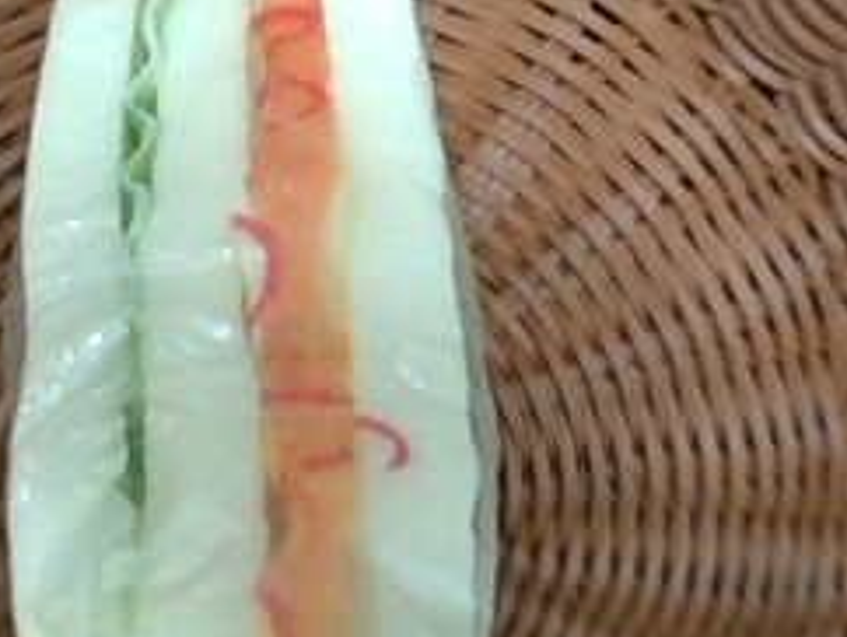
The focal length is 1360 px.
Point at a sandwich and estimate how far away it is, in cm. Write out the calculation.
Pixel: (250, 488)
Endpoints: (8, 495), (495, 495)
Apparent span = 495 - 8 = 487 px
Actual span ≈ 5.1 cm
Depth = focal length * actual span / apparent span = 1360 * 5.1 / 487 = 14.2 cm
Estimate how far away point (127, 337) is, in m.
0.14
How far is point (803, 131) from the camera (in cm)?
23.3
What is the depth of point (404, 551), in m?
0.14
